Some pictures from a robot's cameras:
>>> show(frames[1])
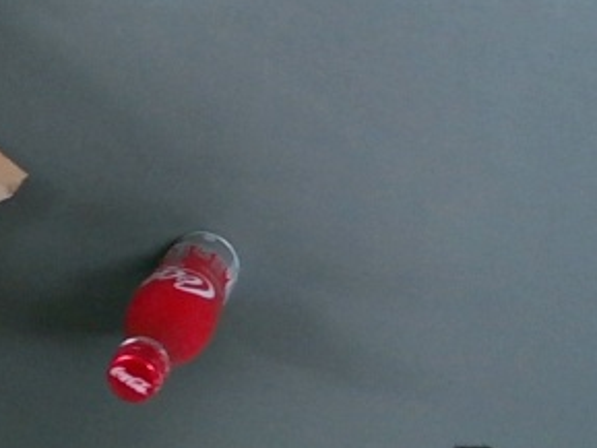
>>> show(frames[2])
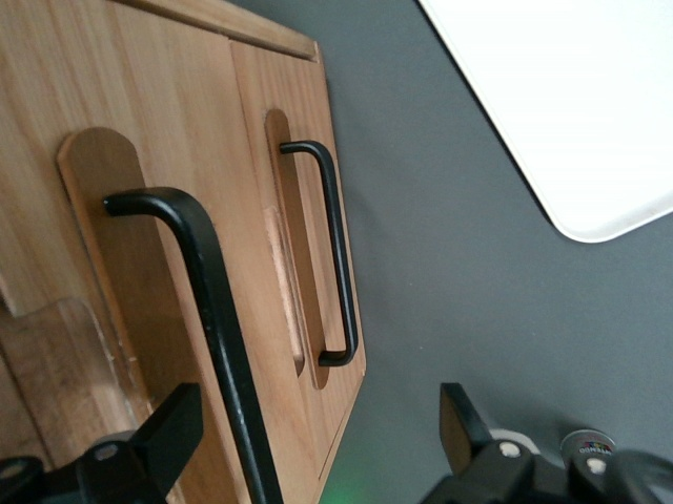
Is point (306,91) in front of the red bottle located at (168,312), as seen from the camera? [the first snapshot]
No.
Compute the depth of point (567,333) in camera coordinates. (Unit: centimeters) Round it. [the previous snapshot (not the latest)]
59
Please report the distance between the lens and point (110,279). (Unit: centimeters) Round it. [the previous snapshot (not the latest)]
59
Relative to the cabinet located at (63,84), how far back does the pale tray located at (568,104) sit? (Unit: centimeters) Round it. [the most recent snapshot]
20
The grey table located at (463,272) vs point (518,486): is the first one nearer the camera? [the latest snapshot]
No.
